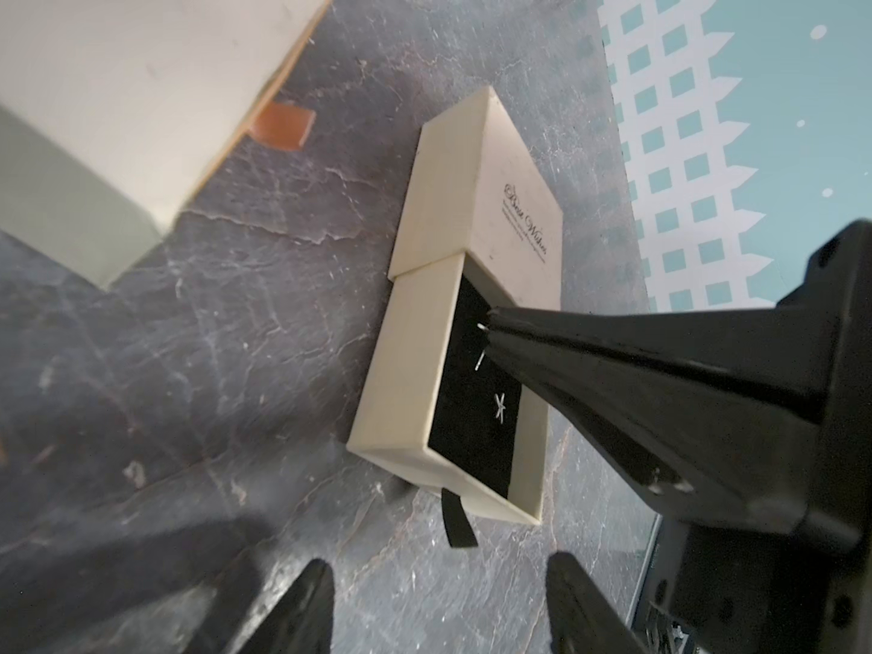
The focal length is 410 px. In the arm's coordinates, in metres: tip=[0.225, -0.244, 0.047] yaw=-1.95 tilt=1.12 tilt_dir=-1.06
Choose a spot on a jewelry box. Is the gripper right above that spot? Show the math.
Jewelry box: at (518, 188)
Where the gripper would land: (337, 563)
Error right in the image: about 0.049 m
Error up in the image: about 0.130 m
Image right, in the arm's axes = (cos(yaw), sin(yaw)) = (cos(-1.95), sin(-1.95)) = (-0.370, -0.929)
Image up, in the arm's axes = (-sin(yaw), cos(yaw)) = (0.929, -0.370)
Move = error right * image right + error up * image up = 0.049 * (-0.370, -0.929) + 0.130 * (0.929, -0.370) = (0.103, -0.094) m
Goal = tip + move = (0.225, -0.244) + (0.103, -0.094) = (0.328, -0.338) m
Length of the move = sqrt(0.103^2 + (-0.094)^2) = 0.139 m
Lined up (within 0.02 m)? 0.139 >= 0.02, so no
